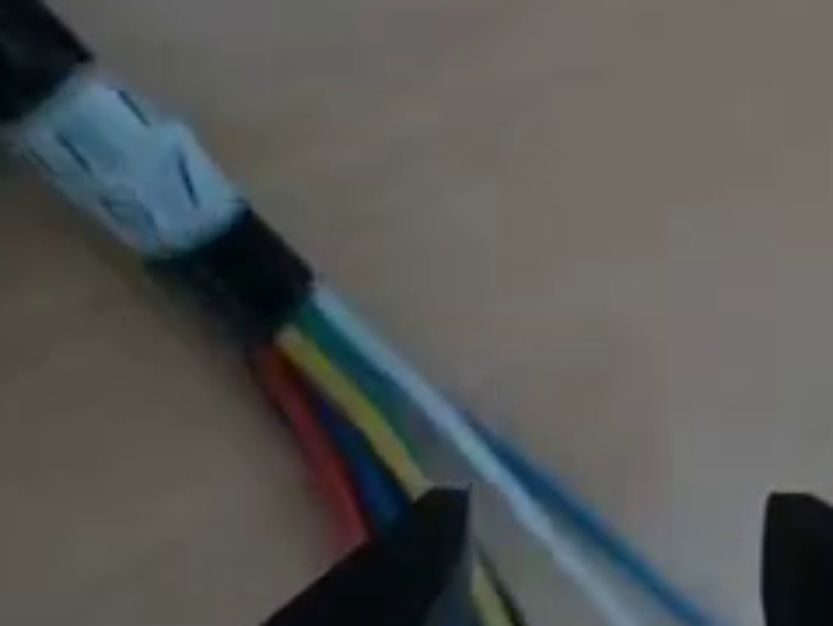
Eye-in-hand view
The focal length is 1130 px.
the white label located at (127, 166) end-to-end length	1.8cm
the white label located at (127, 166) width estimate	1.1cm
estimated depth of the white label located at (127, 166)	9.9cm
